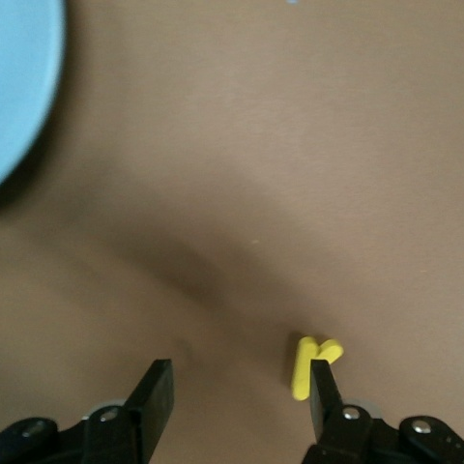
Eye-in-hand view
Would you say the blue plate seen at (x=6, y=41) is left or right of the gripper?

Left

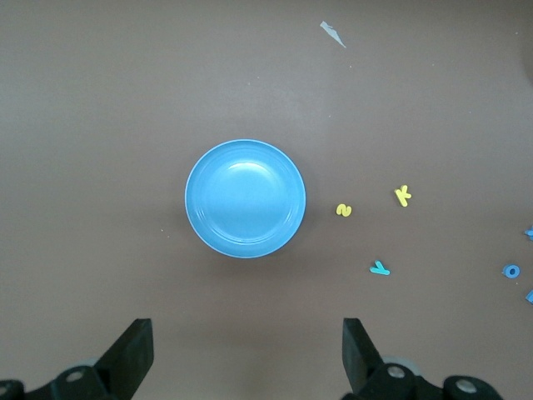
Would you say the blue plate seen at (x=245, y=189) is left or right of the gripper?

Left

